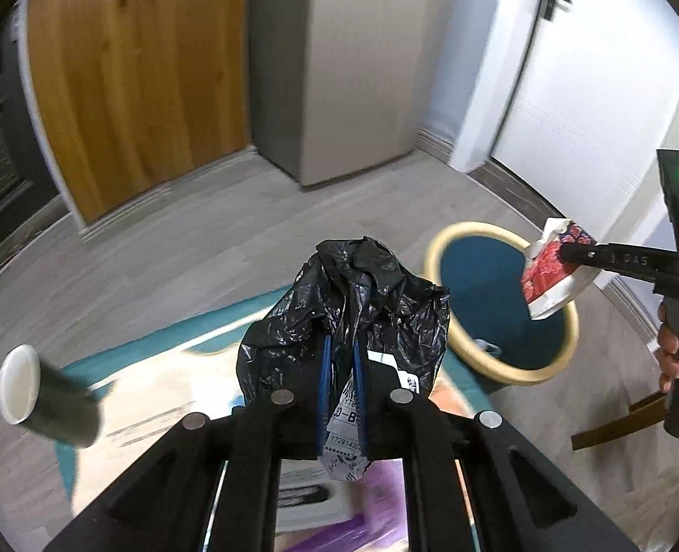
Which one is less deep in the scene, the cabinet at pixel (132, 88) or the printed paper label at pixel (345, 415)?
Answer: The printed paper label.
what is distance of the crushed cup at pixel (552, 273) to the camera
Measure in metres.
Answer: ~0.204 metres.
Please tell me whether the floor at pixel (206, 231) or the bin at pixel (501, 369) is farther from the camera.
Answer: The floor.
